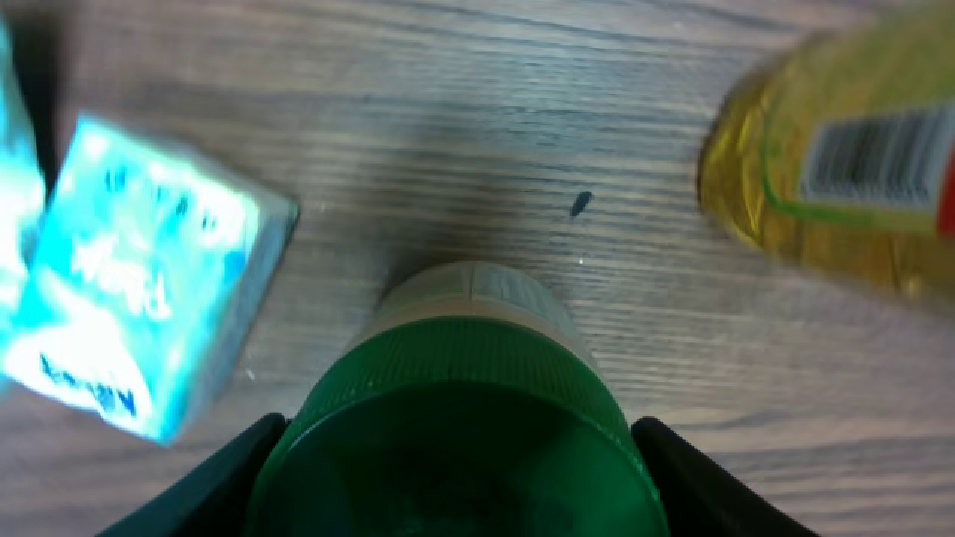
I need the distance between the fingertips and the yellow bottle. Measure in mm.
Roughly 89 millimeters.
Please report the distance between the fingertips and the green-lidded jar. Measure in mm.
Roughly 33 millimeters.
